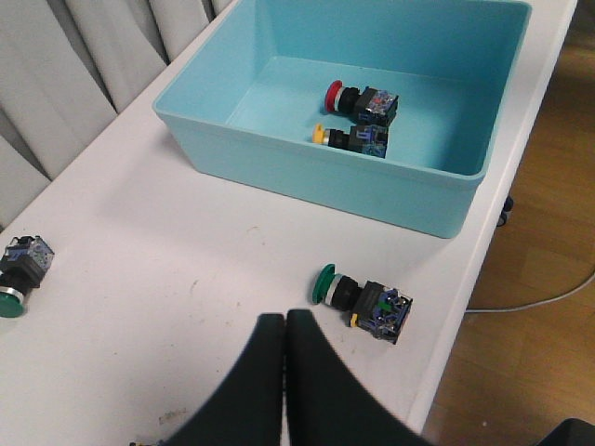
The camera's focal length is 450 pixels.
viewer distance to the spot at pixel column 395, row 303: 36 cm
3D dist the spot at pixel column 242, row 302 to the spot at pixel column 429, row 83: 34 cm
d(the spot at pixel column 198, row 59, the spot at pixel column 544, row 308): 102 cm
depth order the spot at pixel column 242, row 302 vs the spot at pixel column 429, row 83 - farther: The spot at pixel column 429, row 83
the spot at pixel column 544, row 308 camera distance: 110 cm
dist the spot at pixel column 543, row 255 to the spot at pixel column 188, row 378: 109 cm
